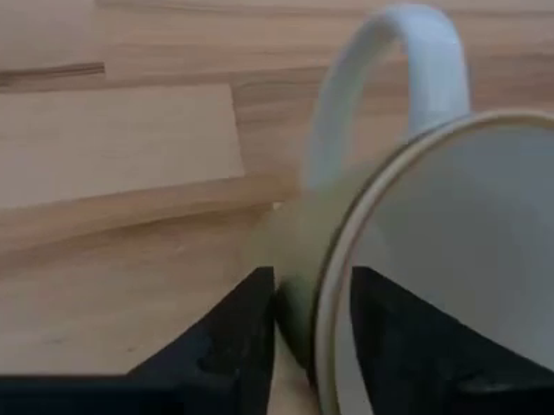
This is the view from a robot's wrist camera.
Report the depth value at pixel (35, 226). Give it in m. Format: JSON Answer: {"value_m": 0.177}
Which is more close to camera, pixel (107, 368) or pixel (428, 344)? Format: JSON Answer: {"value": "pixel (428, 344)"}
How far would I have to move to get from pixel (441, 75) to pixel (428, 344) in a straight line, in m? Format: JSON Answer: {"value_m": 0.069}
